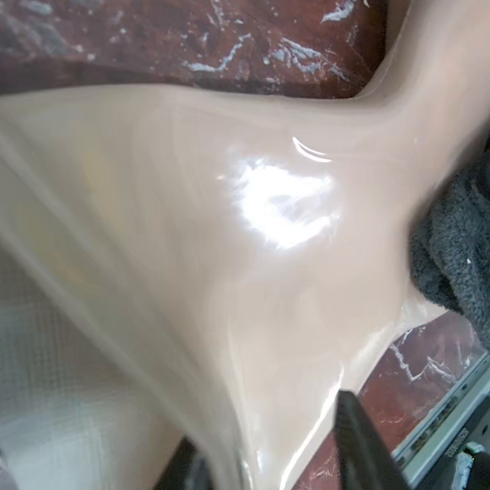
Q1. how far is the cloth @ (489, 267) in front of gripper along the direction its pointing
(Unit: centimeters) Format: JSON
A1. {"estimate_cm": 8.2}

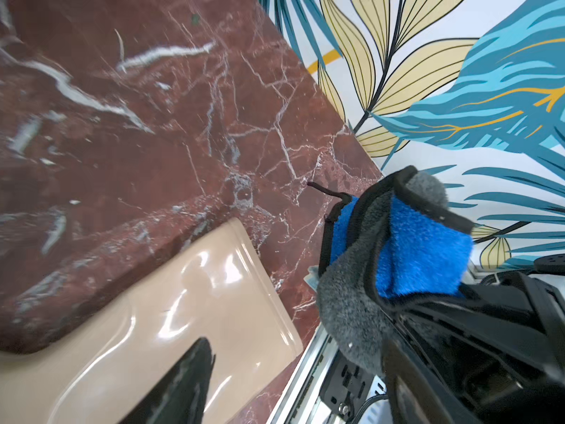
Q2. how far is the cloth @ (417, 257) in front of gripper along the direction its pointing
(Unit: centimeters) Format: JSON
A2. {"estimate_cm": 4.1}

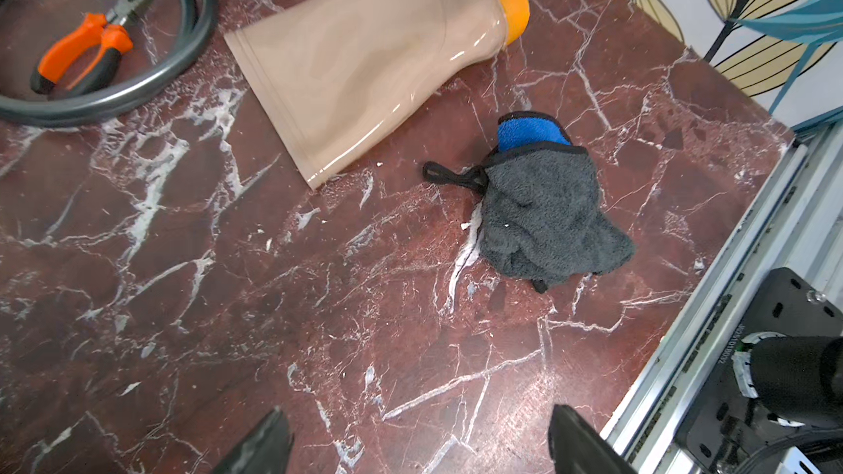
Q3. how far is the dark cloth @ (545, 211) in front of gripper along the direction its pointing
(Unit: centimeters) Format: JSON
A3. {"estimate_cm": 16.7}

